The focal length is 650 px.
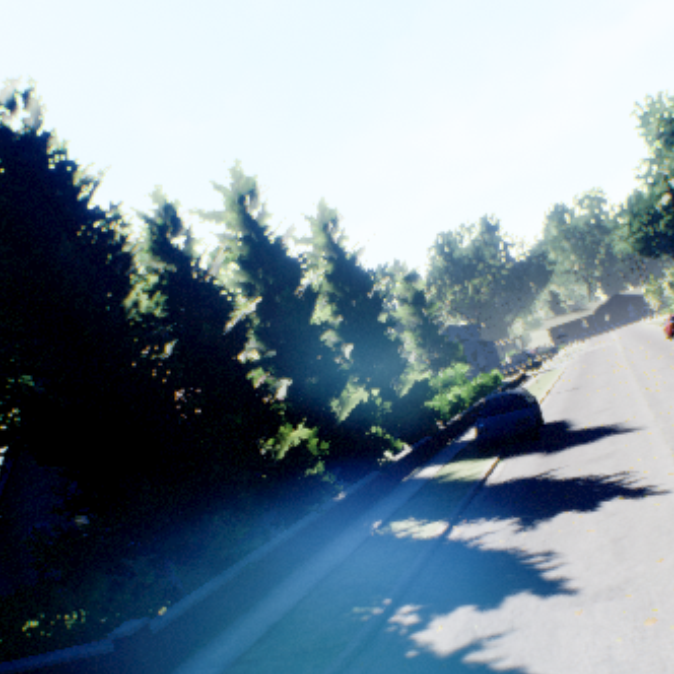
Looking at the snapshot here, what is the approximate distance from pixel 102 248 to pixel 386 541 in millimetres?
7736

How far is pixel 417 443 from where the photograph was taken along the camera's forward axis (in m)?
23.6

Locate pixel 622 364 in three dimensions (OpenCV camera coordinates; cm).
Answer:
(1695, 179, 3770)

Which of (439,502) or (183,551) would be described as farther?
(439,502)

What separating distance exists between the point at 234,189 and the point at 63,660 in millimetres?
15065

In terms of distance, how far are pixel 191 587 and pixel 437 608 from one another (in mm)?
8808

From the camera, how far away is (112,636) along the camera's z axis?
357 inches

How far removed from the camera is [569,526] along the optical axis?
389 inches

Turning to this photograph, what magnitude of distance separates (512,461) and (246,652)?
35.8 feet

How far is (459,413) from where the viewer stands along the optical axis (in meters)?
33.1

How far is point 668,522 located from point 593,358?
47.9 meters

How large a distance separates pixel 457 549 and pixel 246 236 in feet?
38.9

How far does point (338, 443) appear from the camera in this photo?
1909cm

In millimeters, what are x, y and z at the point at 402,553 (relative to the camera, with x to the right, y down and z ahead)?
(1231, 4012, 11408)

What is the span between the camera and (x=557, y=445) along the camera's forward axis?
1780cm

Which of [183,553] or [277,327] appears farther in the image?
[277,327]

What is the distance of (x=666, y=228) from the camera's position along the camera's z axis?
6782 centimetres

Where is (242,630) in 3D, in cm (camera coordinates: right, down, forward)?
(-153, 481, 1005)

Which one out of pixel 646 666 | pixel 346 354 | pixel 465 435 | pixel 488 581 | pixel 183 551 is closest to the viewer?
pixel 646 666

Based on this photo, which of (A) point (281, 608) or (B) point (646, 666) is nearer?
(B) point (646, 666)

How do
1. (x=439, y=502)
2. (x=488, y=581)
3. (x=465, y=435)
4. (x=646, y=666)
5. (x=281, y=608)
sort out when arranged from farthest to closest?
(x=465, y=435), (x=439, y=502), (x=281, y=608), (x=488, y=581), (x=646, y=666)

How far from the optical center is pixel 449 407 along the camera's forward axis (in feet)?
103

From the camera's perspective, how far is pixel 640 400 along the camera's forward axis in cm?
2077
